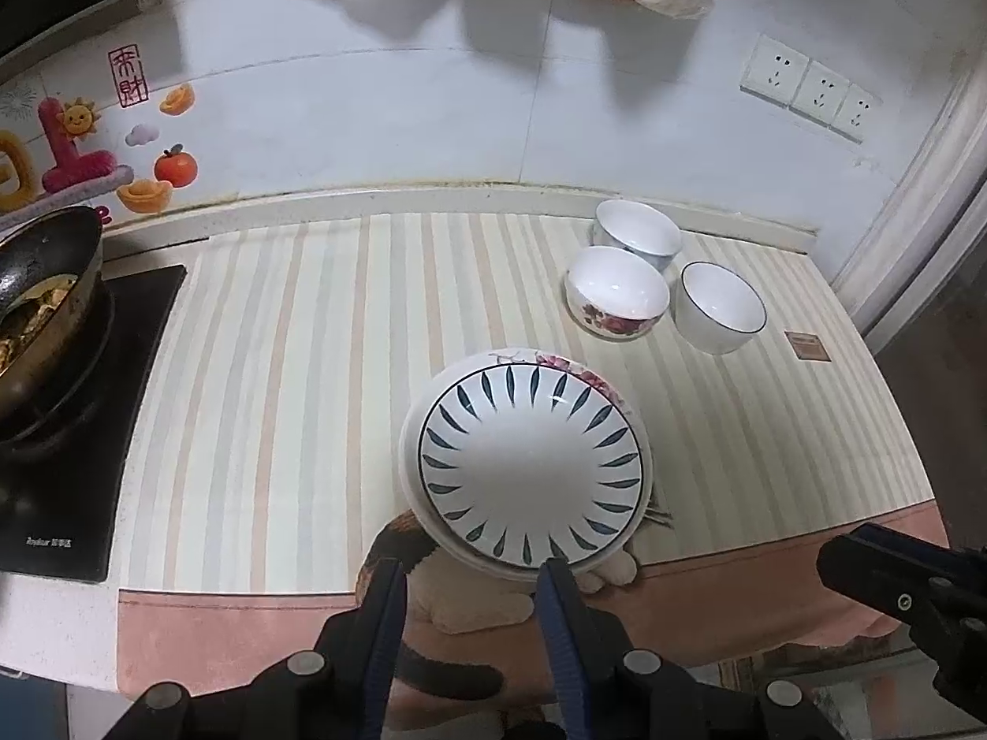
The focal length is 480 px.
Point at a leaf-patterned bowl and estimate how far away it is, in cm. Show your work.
Position in the image: (524, 459)
Edges: (406, 421), (644, 508)
Size in pixels = sqrt((644 - 406)**2 + (508 - 421)**2) = 253 px
Physical size ~ 20.8 cm
Distance = focal length * physical size / size in pixels = 480 * 20.8 / 253 = 39.5 cm
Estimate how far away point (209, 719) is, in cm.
6.3
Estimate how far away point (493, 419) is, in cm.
42.2
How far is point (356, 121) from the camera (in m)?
0.486
